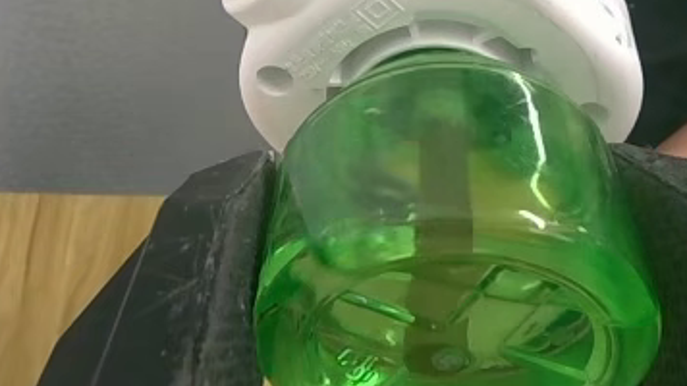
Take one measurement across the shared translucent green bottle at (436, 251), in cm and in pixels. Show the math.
True span ≈ 3.9 cm
Opposite edges: (267, 251), (637, 251)
Apparent span = 637 - 267 = 370 px
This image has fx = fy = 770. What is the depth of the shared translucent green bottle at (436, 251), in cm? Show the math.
Distance from the camera = focal length · true span / apparent span = 770 · 3.9 / 370 = 8.1 cm
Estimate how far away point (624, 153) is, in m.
0.09
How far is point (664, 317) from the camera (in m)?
0.08
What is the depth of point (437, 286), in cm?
7.9
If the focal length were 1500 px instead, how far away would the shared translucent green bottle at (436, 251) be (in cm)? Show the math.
Distance from the camera = focal length · true span / apparent span = 1500 · 3.9 / 370 = 15.8 cm
